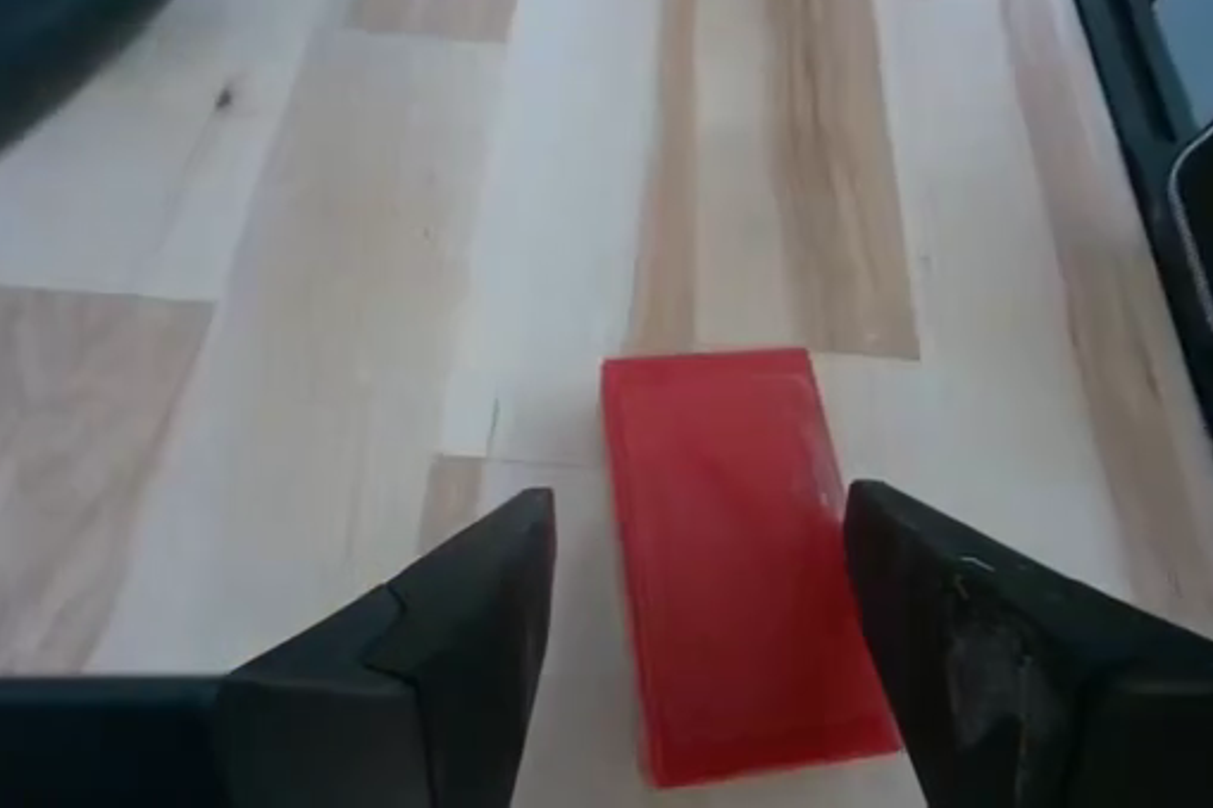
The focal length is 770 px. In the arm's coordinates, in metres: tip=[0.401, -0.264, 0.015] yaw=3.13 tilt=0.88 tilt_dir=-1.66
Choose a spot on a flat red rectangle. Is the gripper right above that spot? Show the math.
Flat red rectangle: at (742, 556)
Going straight down, the gripper lands at: (706, 529)
Offset right in the image ≈ 0.005 m
Offset up in the image ≈ -0.004 m
Image right, in the arm's axes = (cos(yaw), sin(yaw)) = (cos(3.13), sin(3.13)) = (-1.000, 0.012)
Image up, in the arm's axes = (-sin(yaw), cos(yaw)) = (-0.012, -1.000)
Move = offset right × image right + offset up × image up = 0.005 × (-1.000, 0.012) + (-0.004) × (-0.012, -1.000) = (-0.005, 0.004) m
Target = tip + move = (0.401, -0.264) + (-0.005, 0.004) = (0.396, -0.260) m
Length of the move = √((-0.005)² + 0.004²) = 0.006 m
Lined up (within 0.02 m)? 0.006 < 0.02, so yes
